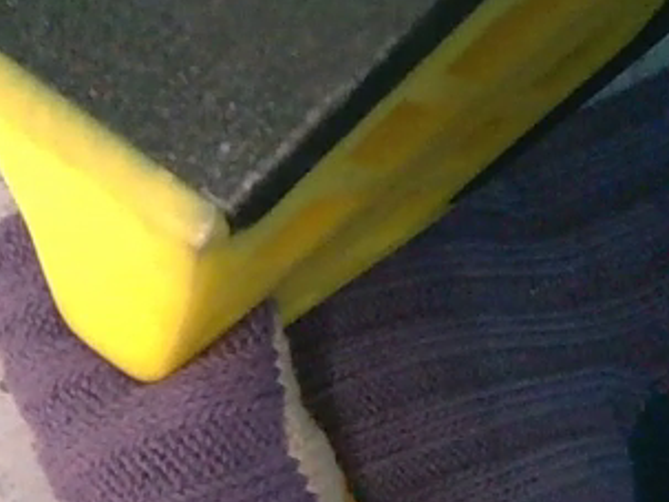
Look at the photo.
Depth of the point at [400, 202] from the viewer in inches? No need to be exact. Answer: 4
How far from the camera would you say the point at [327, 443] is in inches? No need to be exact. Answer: 4
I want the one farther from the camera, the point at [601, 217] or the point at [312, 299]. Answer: point at [601, 217]
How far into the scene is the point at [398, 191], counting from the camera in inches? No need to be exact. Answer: 3
